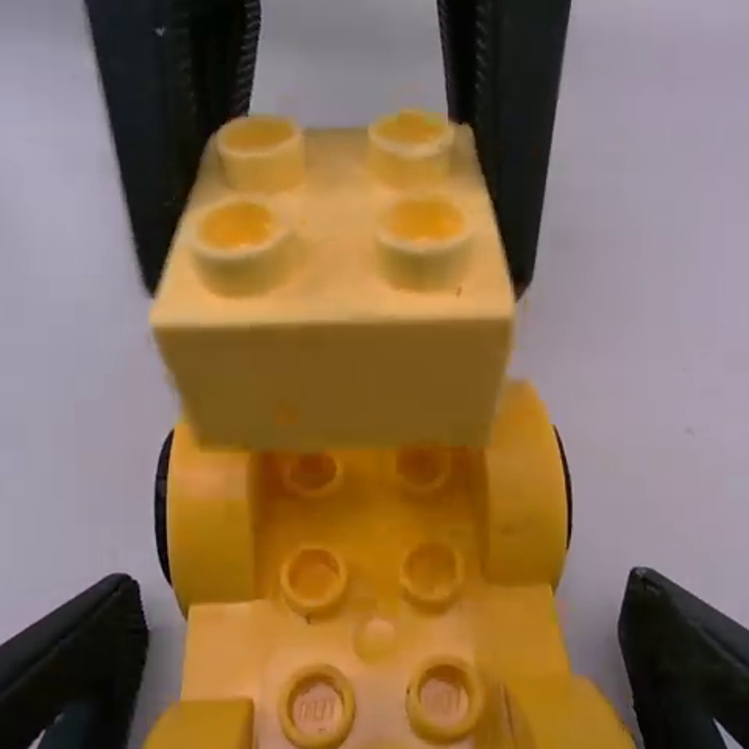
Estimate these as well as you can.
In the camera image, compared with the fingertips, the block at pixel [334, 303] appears higher.
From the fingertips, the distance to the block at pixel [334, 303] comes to 2 inches.
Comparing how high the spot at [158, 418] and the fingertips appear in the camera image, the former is higher.
